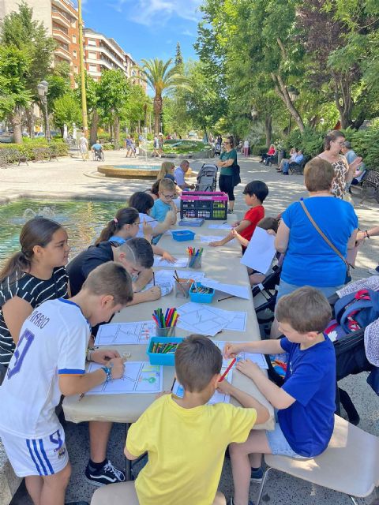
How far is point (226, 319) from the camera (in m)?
2.475
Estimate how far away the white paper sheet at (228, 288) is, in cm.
290.8
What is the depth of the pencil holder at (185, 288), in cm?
278.9
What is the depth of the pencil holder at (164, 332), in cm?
211.9
